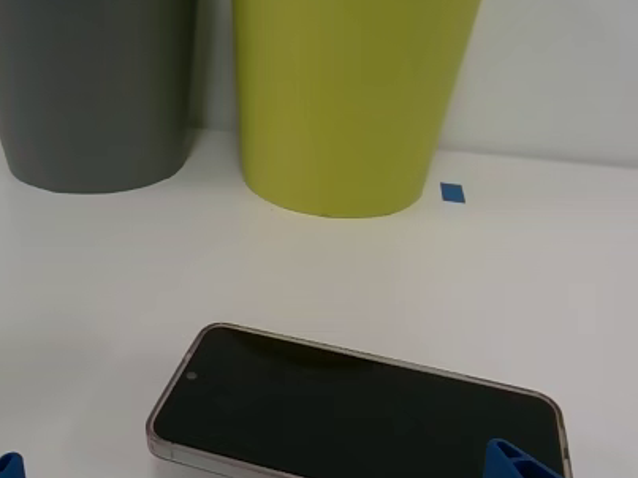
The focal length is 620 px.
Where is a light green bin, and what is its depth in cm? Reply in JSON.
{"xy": [355, 48], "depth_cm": 40.6}
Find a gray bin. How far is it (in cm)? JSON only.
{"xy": [75, 32], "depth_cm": 42.6}
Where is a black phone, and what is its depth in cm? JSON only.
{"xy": [355, 418], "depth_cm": 25.3}
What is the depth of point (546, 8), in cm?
53.6
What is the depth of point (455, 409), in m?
0.260
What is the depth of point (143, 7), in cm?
43.6
